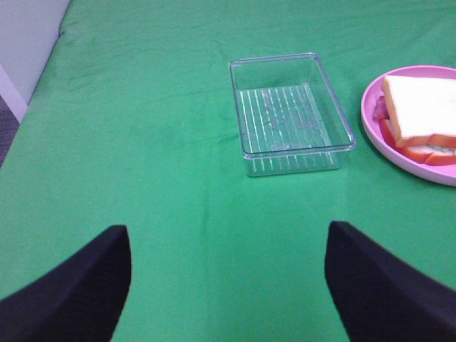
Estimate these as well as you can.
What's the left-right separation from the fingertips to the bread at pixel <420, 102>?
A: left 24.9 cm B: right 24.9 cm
B

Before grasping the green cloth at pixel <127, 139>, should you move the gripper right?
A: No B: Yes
A

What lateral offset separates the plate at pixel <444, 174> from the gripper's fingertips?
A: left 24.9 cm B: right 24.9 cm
B

